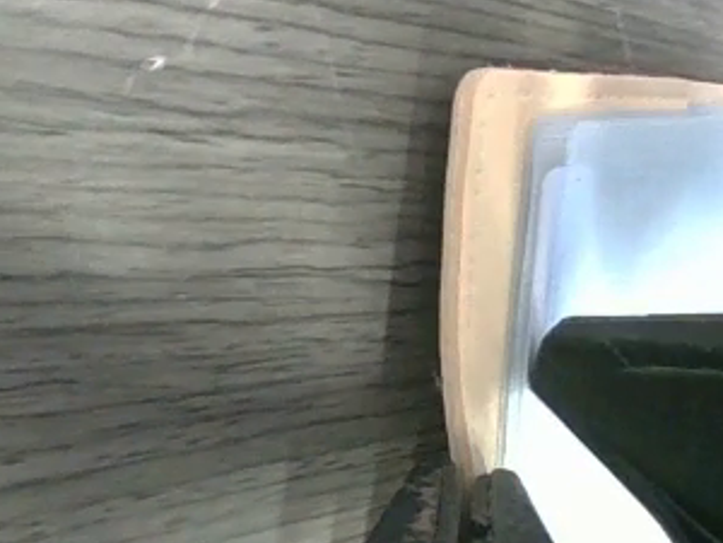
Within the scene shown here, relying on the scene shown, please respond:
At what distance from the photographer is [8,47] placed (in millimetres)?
104

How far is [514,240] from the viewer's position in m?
0.147

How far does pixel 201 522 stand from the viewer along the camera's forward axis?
13.5 cm

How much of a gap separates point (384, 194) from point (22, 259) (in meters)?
0.048

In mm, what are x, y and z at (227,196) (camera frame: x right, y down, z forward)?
(-15, -8, 124)

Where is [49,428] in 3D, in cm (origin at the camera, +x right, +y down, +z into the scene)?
(-3.4, 1.8, 11.8)

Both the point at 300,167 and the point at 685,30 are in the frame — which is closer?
the point at 300,167

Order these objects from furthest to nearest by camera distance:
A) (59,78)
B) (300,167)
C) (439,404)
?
1. (439,404)
2. (300,167)
3. (59,78)

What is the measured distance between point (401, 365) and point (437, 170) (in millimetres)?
29

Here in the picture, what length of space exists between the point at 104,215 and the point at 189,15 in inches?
0.90

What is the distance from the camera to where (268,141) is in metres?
0.126

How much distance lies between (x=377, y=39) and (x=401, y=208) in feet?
0.075

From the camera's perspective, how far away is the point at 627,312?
0.556 ft

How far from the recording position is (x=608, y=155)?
158 mm

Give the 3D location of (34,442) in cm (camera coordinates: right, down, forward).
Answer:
(-3.5, 1.9, 11.7)

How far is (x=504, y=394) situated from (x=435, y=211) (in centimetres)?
2.9

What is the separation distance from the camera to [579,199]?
0.510 ft

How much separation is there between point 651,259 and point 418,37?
62mm

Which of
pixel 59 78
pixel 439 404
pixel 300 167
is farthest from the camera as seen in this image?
pixel 439 404

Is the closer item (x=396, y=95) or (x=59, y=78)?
(x=59, y=78)

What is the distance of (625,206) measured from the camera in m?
0.163

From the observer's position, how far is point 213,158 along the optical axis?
12.2 cm
